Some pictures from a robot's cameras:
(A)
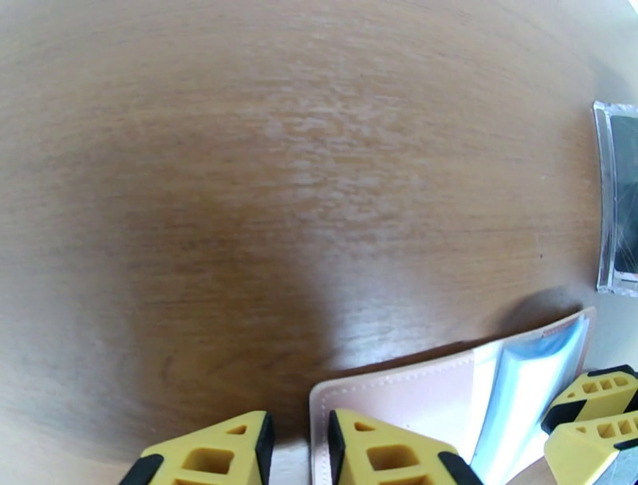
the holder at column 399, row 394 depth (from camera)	0.097 m
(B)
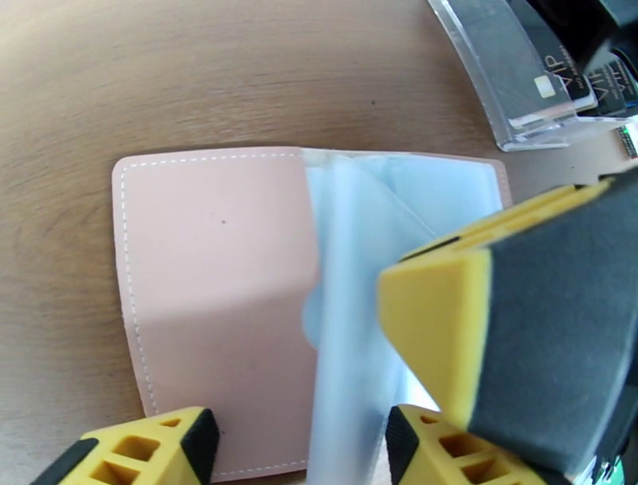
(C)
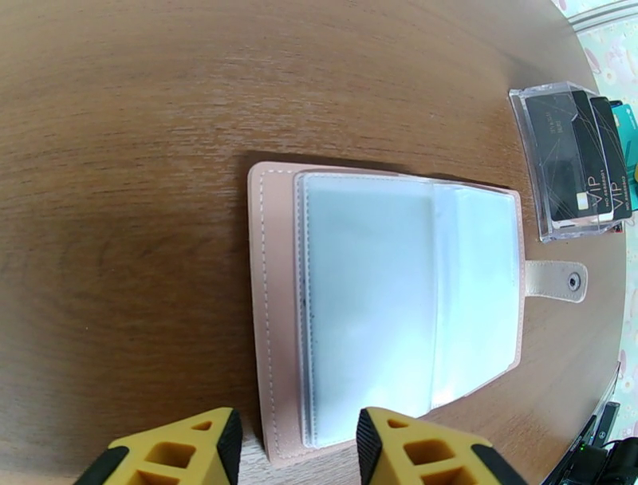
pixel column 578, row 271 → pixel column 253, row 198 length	0.160 m
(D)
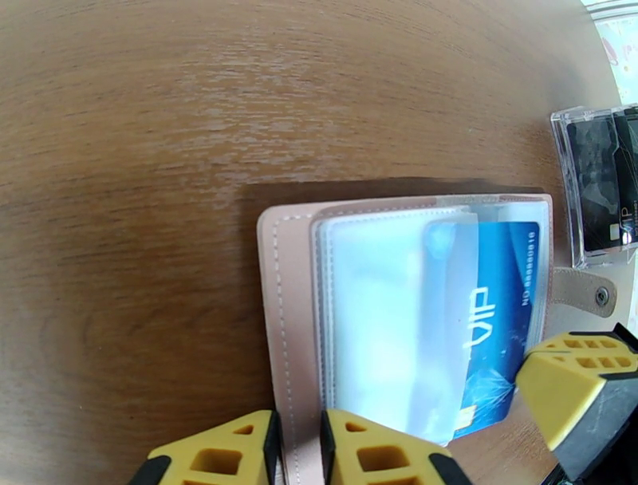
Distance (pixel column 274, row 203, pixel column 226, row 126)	0.023 m
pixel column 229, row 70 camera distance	0.075 m
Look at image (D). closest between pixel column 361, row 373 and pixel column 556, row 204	Pixel column 361, row 373
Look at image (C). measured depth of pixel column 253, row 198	0.098 m
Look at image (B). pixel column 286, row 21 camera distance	0.107 m
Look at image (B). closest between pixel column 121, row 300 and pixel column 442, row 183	Pixel column 121, row 300
